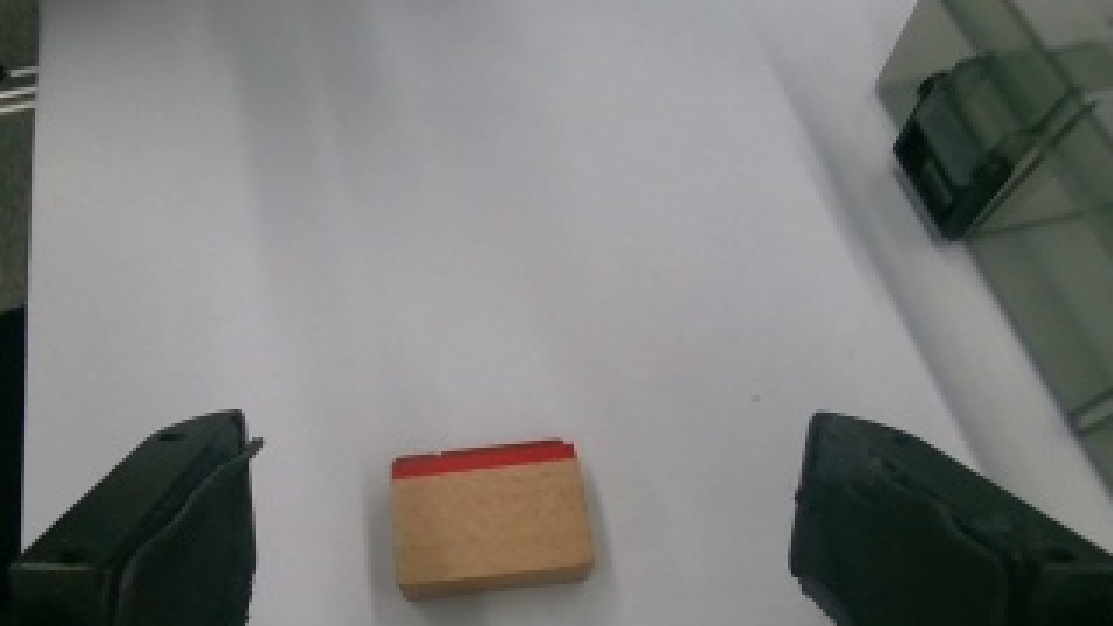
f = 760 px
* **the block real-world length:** 0.04 meters.
